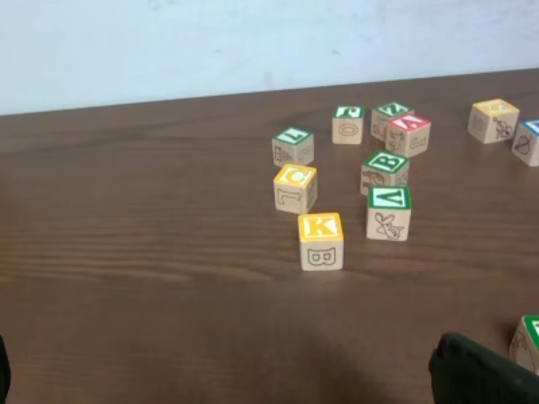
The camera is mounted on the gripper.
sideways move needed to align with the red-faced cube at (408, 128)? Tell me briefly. 17.9 centimeters to the right, more or less.
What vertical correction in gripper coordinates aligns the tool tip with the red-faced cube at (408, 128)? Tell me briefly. Move 4.4 centimeters down.
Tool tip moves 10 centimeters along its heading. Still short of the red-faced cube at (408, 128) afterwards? Yes.
